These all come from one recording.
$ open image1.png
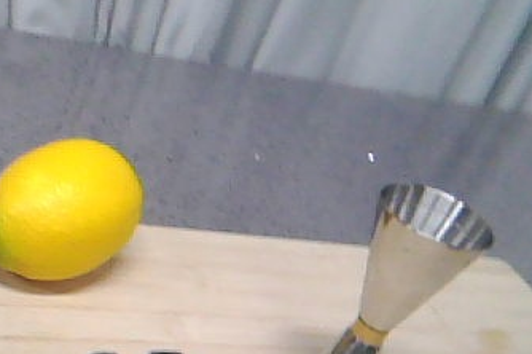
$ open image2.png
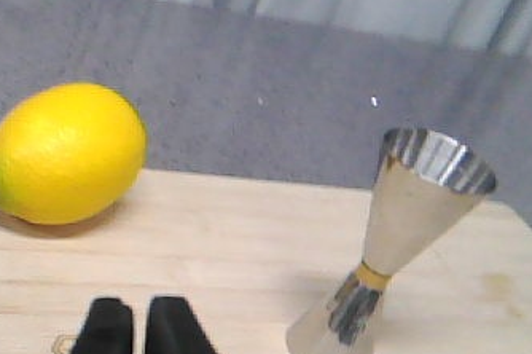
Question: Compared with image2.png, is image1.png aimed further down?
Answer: no

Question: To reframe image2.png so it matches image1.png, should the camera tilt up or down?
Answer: up

